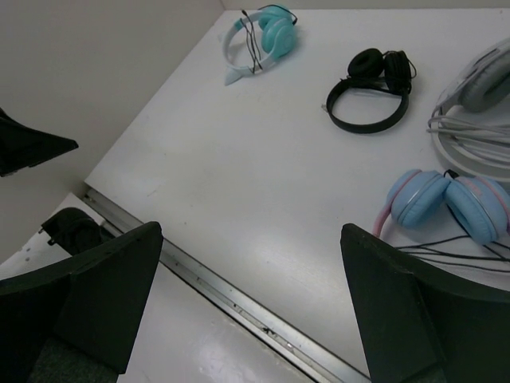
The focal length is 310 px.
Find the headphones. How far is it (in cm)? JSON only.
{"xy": [365, 68], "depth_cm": 57.9}
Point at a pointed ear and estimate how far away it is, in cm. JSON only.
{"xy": [233, 75], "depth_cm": 81.0}
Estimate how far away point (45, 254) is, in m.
0.73
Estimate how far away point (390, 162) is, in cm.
51.8
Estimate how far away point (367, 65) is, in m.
0.58
